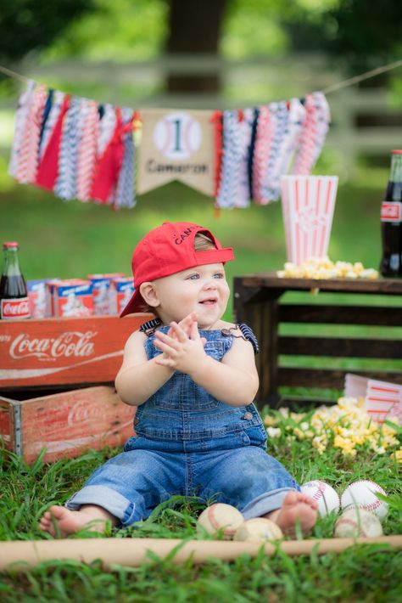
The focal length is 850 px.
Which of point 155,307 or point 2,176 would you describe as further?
point 2,176

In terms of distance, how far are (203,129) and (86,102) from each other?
64cm

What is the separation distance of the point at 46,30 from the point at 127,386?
10402 millimetres

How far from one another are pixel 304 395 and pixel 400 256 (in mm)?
1037

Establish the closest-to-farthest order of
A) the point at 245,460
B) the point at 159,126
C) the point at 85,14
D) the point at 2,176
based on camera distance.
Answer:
the point at 245,460
the point at 159,126
the point at 85,14
the point at 2,176

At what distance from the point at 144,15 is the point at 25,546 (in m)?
20.6

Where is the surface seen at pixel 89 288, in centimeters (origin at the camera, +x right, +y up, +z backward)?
(-49, 6, -370)

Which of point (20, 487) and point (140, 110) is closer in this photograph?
point (20, 487)

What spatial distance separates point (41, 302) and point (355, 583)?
1.95 m

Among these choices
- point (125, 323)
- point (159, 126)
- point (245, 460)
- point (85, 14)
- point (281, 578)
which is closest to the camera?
point (281, 578)

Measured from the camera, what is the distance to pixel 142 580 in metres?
2.26

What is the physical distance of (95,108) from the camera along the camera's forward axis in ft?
14.8

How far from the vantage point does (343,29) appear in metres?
12.3

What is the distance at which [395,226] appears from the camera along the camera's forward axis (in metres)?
3.82

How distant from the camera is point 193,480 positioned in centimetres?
288

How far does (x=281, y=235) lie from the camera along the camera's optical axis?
31.5 feet

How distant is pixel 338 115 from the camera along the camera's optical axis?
44.2 ft

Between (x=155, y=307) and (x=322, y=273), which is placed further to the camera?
(x=322, y=273)

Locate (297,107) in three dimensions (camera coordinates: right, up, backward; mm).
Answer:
(509, 1025, -4480)

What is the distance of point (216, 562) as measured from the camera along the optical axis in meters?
2.32

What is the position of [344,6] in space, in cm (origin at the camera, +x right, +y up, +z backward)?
(208, 426, -1224)

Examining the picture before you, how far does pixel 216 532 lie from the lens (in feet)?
8.28

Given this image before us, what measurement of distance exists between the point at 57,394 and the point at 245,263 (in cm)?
447
